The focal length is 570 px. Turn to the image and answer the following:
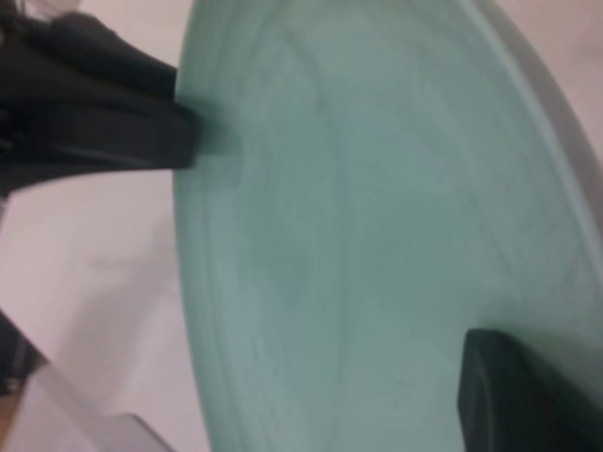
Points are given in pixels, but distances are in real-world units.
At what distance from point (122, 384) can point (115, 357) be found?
0.089 ft

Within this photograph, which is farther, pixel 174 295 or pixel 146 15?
pixel 146 15

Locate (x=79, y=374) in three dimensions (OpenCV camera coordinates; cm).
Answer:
(-20.0, 13.3, 53.3)

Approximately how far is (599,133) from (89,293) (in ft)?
1.49

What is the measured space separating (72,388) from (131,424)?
10.6cm

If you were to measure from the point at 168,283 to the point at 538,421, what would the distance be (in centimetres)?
40.8

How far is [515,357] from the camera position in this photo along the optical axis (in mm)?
110

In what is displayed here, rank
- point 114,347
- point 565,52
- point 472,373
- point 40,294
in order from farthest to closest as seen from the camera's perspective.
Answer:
point 40,294, point 114,347, point 565,52, point 472,373

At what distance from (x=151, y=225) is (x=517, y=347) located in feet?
1.42

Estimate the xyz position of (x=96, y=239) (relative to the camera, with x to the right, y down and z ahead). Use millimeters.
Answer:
(-197, 9, 569)

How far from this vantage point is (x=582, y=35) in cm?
28.9

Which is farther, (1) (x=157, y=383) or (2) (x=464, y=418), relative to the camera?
(1) (x=157, y=383)

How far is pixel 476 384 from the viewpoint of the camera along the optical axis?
0.12 meters

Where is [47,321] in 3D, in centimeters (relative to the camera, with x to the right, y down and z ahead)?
(-25.7, 9.4, 59.7)

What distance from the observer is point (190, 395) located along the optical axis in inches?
16.43

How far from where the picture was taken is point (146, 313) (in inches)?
18.99

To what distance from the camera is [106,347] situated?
0.51 meters

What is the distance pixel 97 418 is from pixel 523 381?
46.8 cm

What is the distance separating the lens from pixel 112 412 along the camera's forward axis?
48.4 cm

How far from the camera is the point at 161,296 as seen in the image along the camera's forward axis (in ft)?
1.55

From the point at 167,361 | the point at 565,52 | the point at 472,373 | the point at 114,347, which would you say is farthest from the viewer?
the point at 114,347

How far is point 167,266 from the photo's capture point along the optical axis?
479 millimetres

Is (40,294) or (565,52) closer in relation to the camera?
(565,52)
